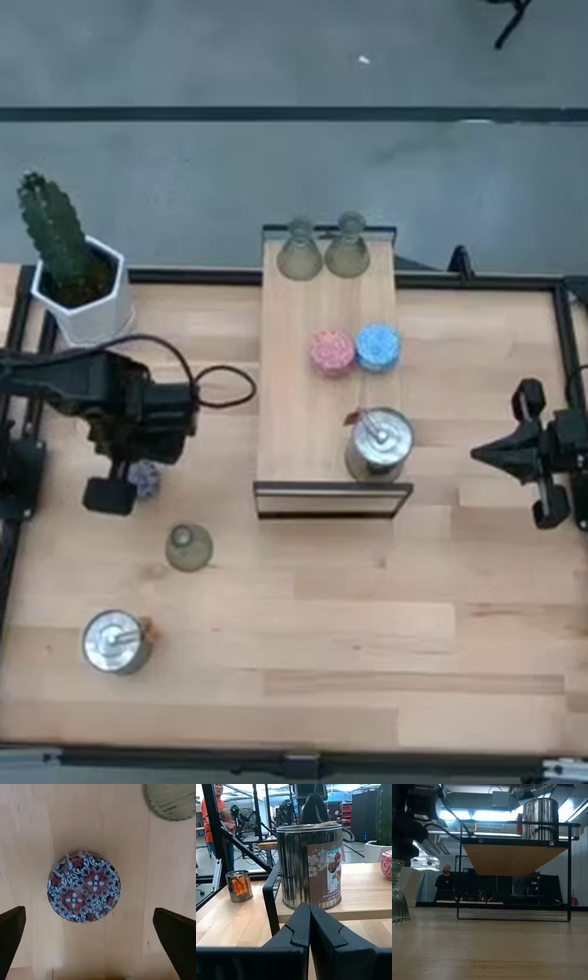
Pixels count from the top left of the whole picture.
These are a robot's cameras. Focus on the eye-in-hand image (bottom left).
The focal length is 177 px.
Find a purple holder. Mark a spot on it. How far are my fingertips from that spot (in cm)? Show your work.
Where the fingertips would meet: pixel (88, 914), depth ≈ 11.0 cm
Purple holder: pixel (84, 886), depth ≈ 14.3 cm
Ahead = object depth − fingertip depth = 14.3 − 11.0 = 3.3 cm
Right of the fingertips ≈ -0.1 cm
Down from the fingertips ≈ -1.7 cm
Straight-line distance = √(ahead² + right² + down²) = √(3.3² + (-0.1)² + (-1.7)²) = 3.7 cm
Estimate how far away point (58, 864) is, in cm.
14.1
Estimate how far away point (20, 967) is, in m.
0.221
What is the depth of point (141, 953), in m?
0.225
